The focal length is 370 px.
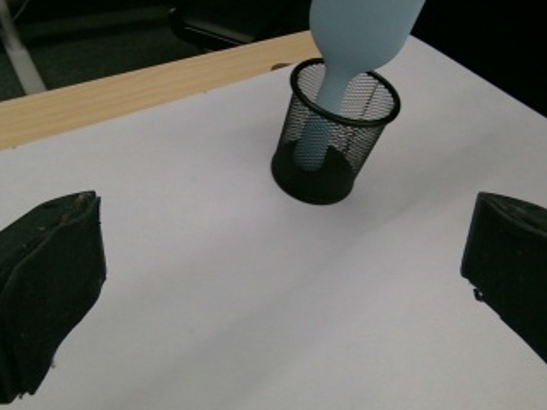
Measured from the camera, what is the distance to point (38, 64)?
1402 mm

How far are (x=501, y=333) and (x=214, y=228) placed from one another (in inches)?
9.61

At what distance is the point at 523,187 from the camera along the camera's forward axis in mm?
420

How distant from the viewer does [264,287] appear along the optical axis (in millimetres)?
283

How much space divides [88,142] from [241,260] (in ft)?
0.618

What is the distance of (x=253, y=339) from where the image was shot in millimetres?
257

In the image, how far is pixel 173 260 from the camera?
0.927 ft

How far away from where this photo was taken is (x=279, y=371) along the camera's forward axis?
0.247m

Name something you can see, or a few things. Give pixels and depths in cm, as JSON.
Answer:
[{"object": "brush handle", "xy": [320, 128], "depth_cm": 28.5}]

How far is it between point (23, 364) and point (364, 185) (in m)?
0.344

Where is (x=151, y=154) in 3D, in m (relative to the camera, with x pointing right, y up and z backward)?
(-0.116, 0.048, -0.348)

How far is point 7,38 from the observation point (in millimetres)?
1330

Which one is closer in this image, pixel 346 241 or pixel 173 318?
pixel 173 318

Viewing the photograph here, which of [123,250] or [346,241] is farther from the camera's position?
[346,241]

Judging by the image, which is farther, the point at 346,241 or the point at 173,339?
the point at 346,241

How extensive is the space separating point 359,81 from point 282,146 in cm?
8.8

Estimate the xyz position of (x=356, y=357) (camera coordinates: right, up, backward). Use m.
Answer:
(0.058, -0.108, -0.263)

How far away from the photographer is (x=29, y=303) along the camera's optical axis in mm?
62
